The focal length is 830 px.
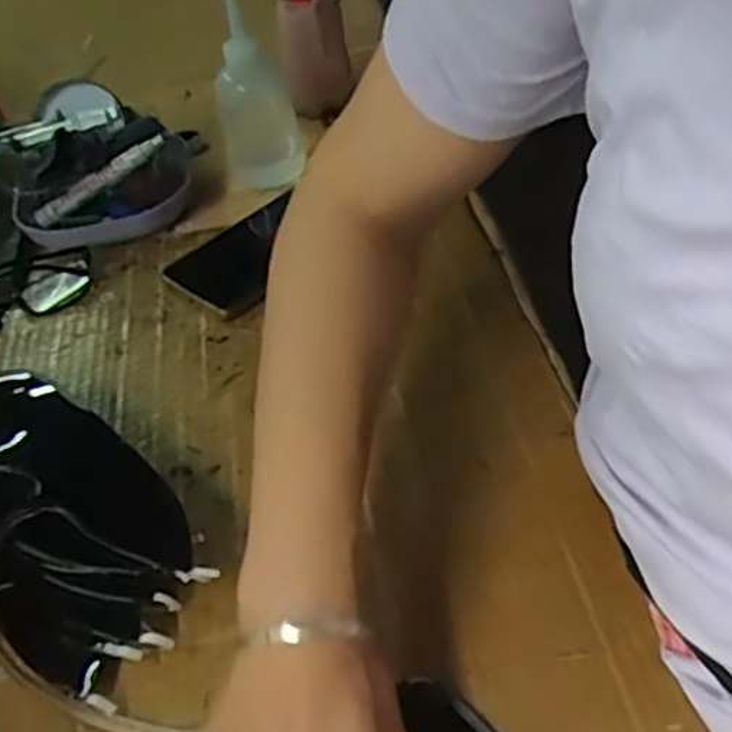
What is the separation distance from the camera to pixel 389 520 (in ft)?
1.502

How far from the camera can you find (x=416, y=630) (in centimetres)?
40.5

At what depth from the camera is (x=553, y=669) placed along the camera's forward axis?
0.382m

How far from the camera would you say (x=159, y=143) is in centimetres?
64.2

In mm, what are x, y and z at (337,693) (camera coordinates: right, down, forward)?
(-11, 126, 327)

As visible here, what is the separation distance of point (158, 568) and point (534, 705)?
186mm

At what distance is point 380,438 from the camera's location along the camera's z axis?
490mm

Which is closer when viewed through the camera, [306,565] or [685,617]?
[685,617]

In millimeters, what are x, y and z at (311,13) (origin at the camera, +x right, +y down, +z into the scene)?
(-52, -336, 783)

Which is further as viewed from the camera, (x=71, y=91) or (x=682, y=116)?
(x=71, y=91)

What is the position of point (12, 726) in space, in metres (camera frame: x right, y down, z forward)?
(-0.161, 0.165, 0.393)

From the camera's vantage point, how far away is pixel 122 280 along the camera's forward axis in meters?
0.627

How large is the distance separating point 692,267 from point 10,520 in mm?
339

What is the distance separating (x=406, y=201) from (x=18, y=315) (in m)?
0.343

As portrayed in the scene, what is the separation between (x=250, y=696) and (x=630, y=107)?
0.259m

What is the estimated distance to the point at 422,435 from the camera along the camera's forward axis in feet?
1.619

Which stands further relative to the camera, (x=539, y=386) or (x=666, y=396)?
(x=539, y=386)

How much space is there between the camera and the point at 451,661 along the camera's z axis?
39.2cm

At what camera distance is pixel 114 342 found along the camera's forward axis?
0.577m

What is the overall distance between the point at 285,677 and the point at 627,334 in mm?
188

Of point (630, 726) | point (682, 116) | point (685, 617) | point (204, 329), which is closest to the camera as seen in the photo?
point (682, 116)

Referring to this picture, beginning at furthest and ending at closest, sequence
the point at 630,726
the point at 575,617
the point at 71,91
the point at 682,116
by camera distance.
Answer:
the point at 71,91 > the point at 575,617 > the point at 630,726 > the point at 682,116

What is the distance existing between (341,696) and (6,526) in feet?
0.636
